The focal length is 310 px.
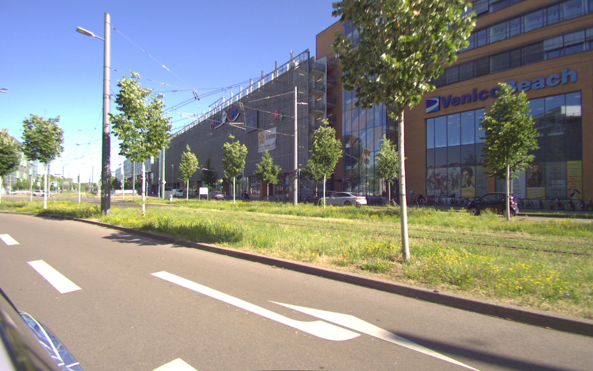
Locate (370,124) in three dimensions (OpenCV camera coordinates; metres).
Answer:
(11.02, -8.14, 42.96)

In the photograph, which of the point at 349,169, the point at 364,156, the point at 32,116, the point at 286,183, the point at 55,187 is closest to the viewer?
the point at 32,116

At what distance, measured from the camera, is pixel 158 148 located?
13.5 meters

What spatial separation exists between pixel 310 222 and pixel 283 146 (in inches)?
1570

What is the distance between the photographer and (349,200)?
26.7m

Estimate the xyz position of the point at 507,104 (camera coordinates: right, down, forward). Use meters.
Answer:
(10.37, -3.72, 14.83)

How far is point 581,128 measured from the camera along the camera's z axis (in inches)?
1070

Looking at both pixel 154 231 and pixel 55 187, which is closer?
pixel 154 231

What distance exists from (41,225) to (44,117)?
1003 centimetres

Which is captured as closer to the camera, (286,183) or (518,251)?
(518,251)

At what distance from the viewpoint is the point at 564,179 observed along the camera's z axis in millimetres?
28143

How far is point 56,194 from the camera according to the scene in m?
75.5

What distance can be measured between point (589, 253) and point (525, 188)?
27.2 meters

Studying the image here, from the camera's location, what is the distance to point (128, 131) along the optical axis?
12574 millimetres

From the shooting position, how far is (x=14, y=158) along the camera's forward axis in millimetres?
26604

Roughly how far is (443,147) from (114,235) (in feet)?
120

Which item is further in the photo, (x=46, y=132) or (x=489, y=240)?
(x=46, y=132)

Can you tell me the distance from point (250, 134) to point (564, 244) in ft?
203

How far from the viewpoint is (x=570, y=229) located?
1149 cm

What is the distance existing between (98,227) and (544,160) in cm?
3606

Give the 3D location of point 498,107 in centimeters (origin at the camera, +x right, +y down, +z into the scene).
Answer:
(991, -360, 1479)

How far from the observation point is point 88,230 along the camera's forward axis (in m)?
11.7

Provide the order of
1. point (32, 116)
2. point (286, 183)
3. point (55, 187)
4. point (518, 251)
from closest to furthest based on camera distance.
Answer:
point (518, 251) → point (32, 116) → point (286, 183) → point (55, 187)
